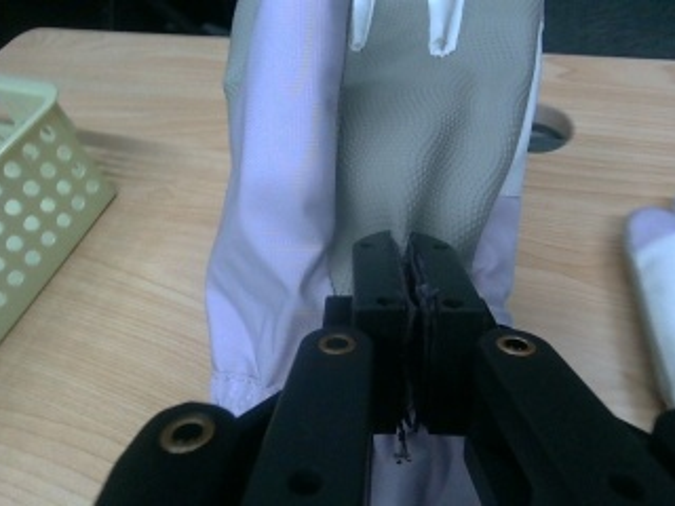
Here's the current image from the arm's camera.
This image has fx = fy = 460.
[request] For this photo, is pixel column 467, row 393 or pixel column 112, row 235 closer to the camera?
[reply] Between pixel column 467, row 393 and pixel column 112, row 235, the one more in the foreground is pixel column 467, row 393.
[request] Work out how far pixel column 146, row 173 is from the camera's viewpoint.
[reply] The camera sees pixel column 146, row 173 at a depth of 0.348 m.
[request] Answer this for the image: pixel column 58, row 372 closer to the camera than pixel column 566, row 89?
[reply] yes
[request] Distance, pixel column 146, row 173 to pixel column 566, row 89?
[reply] Pixel column 146, row 173 and pixel column 566, row 89 sit about 0.315 m from each other.
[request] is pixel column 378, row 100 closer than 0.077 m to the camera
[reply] no
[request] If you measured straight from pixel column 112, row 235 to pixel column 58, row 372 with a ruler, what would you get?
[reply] Measured in 3D, the distance from pixel column 112, row 235 to pixel column 58, row 372 is 0.096 m.
